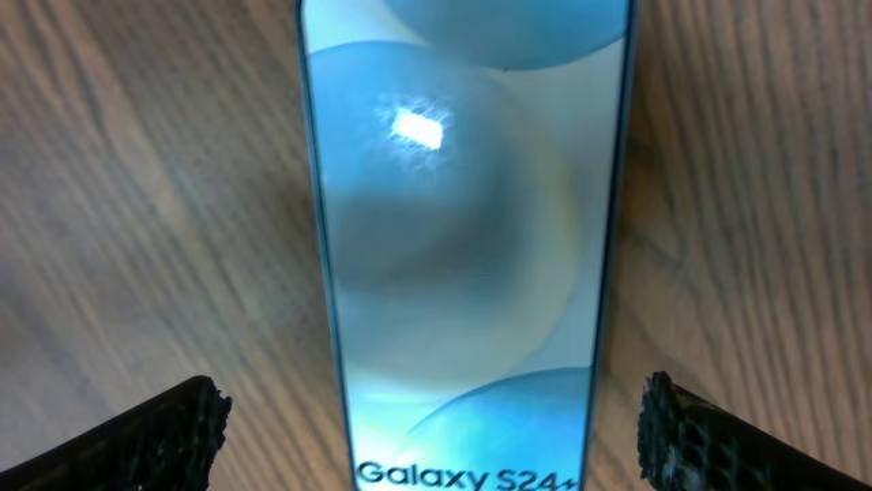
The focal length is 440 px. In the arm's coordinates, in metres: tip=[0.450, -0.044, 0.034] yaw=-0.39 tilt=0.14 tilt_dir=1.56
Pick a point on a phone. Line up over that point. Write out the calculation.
Phone: at (468, 90)
Going straight down, the gripper lands at: (439, 332)
Error right in the picture ≈ 0.005 m
Error up in the picture ≈ 0.064 m
Picture right, in the arm's axes = (cos(yaw), sin(yaw)) = (cos(-0.39), sin(-0.39)) = (0.925, -0.380)
Picture up, in the arm's axes = (-sin(yaw), cos(yaw)) = (0.380, 0.925)
Move = error right · picture right + error up · picture up = 0.005 · (0.925, -0.380) + 0.064 · (0.380, 0.925) = (0.029, 0.057) m
New position = tip + move = (0.450, -0.044) + (0.029, 0.057) = (0.479, 0.013) m
Length of the move = √(0.029² + 0.057²) = 0.064 m
Lined up before moving (within 0.02 m)? 0.064 ≥ 0.02, so no
